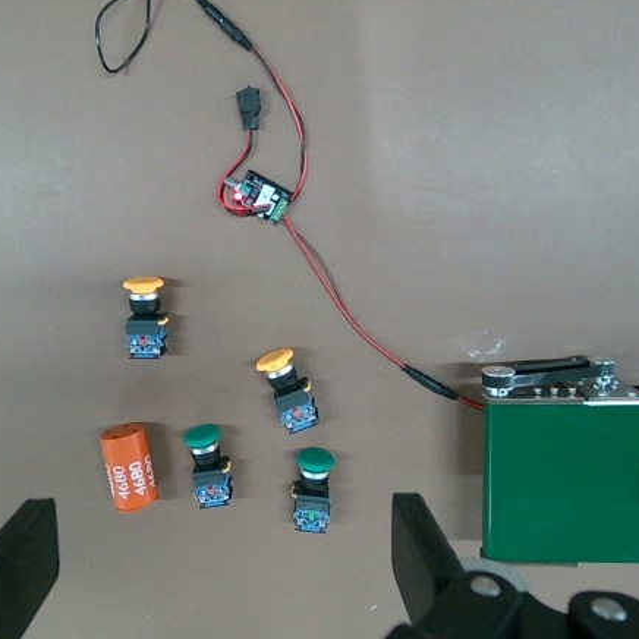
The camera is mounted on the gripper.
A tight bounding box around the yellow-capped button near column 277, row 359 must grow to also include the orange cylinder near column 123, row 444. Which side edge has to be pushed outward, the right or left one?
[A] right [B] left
B
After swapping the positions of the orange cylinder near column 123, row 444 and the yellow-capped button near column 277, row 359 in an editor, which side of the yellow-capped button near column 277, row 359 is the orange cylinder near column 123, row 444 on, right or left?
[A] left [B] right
B
